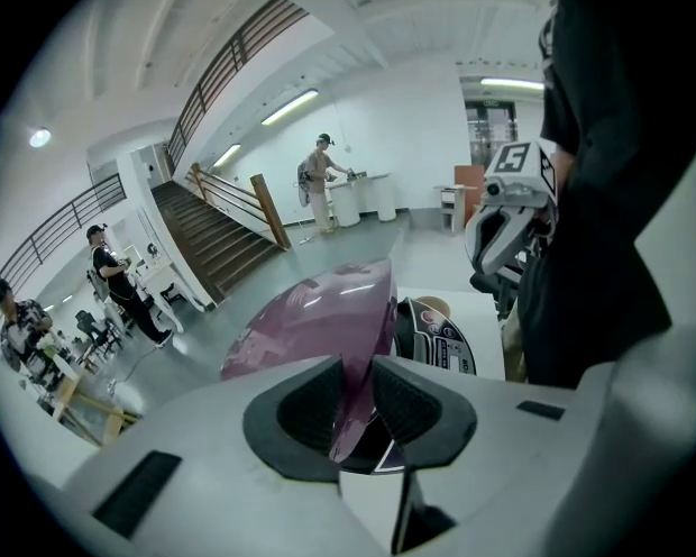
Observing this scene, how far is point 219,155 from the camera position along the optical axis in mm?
3007

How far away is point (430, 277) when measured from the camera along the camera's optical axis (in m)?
1.655

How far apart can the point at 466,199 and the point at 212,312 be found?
3809 mm

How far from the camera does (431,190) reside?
2.345 metres

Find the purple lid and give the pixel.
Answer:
[318, 321]

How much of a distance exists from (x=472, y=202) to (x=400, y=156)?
1.317 m

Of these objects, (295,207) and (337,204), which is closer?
(337,204)

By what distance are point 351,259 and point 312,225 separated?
2.066 metres

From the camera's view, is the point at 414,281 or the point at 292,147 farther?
the point at 292,147

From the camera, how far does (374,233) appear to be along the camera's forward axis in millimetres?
2435

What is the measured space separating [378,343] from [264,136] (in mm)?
4516

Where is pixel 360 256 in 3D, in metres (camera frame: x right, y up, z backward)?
(0.151, 0.258, -1.962)

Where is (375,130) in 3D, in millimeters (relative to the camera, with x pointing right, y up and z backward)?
(414, 2320, -2118)

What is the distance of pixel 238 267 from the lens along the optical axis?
234.6 centimetres

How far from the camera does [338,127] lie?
228.3 cm

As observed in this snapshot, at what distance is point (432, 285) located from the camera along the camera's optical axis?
1.555m

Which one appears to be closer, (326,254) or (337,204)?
(326,254)

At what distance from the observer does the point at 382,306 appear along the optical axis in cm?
12.9
